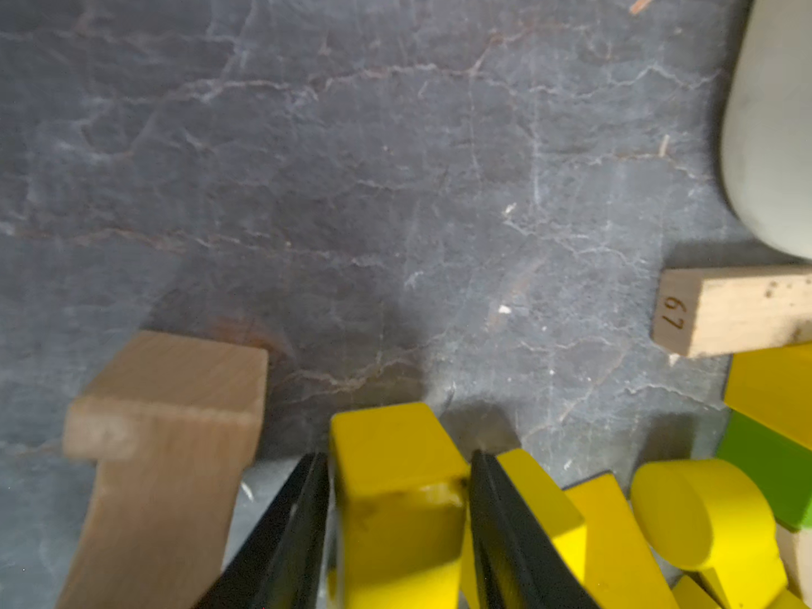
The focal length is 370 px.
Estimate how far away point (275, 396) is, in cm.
9.6
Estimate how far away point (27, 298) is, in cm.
7.6
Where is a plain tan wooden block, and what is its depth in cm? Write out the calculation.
Pixel: (726, 310)
Endpoints: (751, 267), (754, 349)
Apparent size = sqrt((754 - 751)**2 + (349 - 267)**2) = 82 px
True size ~ 2.6 cm
Distance = focal length * true size / apparent size = 370 * 2.6 / 82 = 11.7 cm
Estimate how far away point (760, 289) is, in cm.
12.1
